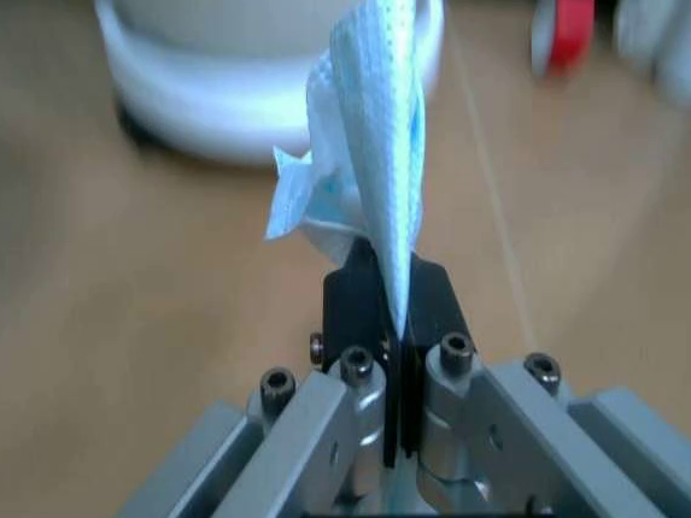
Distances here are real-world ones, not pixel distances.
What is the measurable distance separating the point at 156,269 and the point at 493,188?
374mm

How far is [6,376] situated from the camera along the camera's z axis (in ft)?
0.964

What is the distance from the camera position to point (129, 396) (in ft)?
0.952

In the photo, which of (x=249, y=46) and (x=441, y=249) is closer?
(x=249, y=46)

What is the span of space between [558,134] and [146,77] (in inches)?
20.20

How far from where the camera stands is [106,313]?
0.331 meters

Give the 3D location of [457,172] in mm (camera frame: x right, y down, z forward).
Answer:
(136, -78, 474)

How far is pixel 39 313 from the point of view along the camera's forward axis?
1.075 ft

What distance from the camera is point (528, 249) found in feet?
1.327

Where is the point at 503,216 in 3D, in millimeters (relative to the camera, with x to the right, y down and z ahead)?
(174, -35, 432)

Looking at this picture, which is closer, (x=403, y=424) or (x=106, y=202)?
(x=403, y=424)

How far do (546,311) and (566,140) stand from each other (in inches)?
10.12

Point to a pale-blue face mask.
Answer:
[369, 142]

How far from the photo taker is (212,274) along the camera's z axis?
1.194 ft

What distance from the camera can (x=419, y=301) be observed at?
110mm

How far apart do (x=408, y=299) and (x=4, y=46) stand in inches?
32.58

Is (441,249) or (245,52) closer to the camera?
(245,52)

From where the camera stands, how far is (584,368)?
0.328 metres
